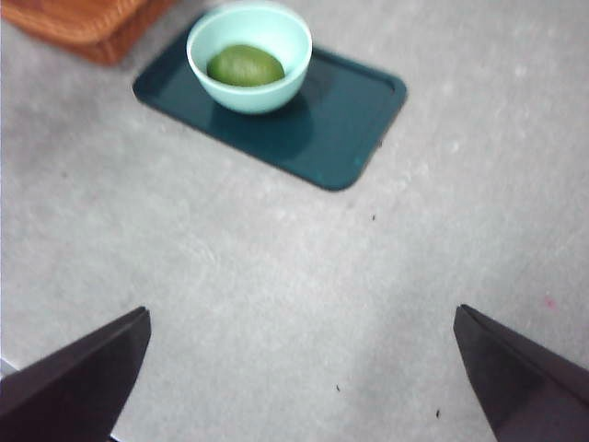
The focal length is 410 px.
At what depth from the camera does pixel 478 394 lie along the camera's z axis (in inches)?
4.28

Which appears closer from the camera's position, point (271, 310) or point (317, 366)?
point (317, 366)

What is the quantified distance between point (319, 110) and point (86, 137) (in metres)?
0.240

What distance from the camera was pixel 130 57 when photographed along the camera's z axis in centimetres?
47.9

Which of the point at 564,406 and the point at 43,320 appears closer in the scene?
the point at 564,406

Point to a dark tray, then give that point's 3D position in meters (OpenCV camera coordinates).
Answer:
(340, 128), at (0.039, -0.094, 0.428)

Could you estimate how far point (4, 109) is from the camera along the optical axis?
1.452 feet

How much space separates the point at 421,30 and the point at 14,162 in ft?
1.541

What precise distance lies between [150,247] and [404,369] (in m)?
0.236

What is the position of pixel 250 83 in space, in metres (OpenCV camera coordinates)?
(-0.049, -0.132, 0.401)

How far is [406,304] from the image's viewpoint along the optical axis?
1.127ft

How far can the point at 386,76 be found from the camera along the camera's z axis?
17.88 inches

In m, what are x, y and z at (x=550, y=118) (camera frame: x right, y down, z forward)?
(0.261, -0.107, 0.438)

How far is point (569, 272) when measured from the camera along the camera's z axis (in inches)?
14.04

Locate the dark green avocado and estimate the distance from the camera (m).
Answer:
(245, 66), 0.401 m

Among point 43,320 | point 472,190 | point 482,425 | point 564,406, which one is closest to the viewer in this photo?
point 564,406

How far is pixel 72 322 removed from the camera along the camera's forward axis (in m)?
0.337

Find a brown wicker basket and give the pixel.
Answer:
(82,24)

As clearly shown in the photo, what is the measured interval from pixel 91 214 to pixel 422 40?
40.9 centimetres

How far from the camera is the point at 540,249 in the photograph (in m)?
0.367
